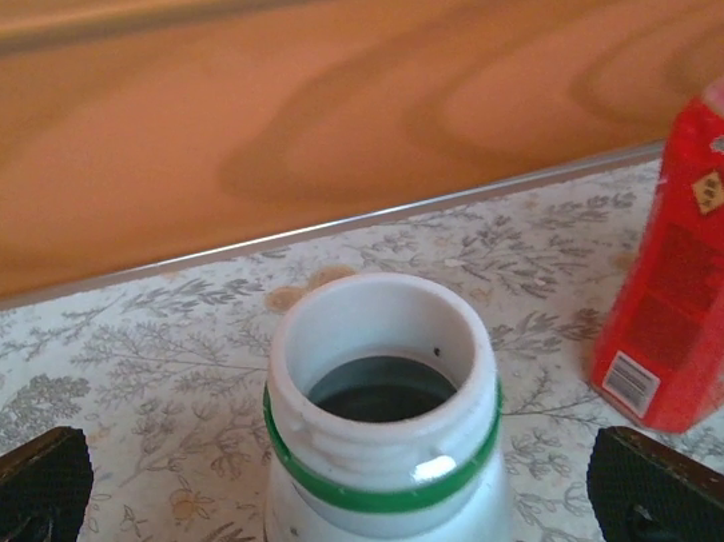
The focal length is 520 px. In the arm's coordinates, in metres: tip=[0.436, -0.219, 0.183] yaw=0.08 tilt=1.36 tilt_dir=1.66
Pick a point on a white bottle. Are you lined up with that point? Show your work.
White bottle: at (392, 507)
Spot straight below the gripper: below the picture
Gap right in the picture: about 0.008 m
Gap up in the picture: about -0.016 m (as if seen from straight overhead; perspective puts the point's pixel above the landing spot)
Picture right, in the arm's axes = (cos(yaw), sin(yaw)) = (cos(0.08), sin(0.08)) = (0.997, 0.080)
Picture up, in the arm's axes = (-sin(yaw), cos(yaw)) = (-0.080, 0.997)
Move = gap right * picture right + gap up * picture up = 0.008 * (0.997, 0.080) + (-0.016) * (-0.080, 0.997) = (0.009, -0.015) m
New position = tip + move = (0.436, -0.219) + (0.009, -0.015) = (0.445, -0.234) m
Distance to move = sqrt(0.009^2 + (-0.015)^2) = 0.017 m
Lined up (within 0.02 m)? 0.017 < 0.02, so yes
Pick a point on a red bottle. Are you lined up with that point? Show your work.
Red bottle: at (673, 349)
Spot straight below the gripper: below the picture
Gap right in the picture: about 0.152 m
Gap up in the picture: about 0.115 m
Picture right, in the arm's axes = (cos(yaw), sin(yaw)) = (cos(0.08), sin(0.08)) = (0.997, 0.080)
Picture up, in the arm's axes = (-sin(yaw), cos(yaw)) = (-0.080, 0.997)
Move = gap right * picture right + gap up * picture up = 0.152 * (0.997, 0.080) + 0.115 * (-0.080, 0.997) = (0.142, 0.127) m
New position = tip + move = (0.436, -0.219) + (0.142, 0.127) = (0.578, -0.092) m
Distance to move = sqrt(0.142^2 + 0.127^2) = 0.191 m
Lined up (within 0.02 m)? 0.191 >= 0.02, so no
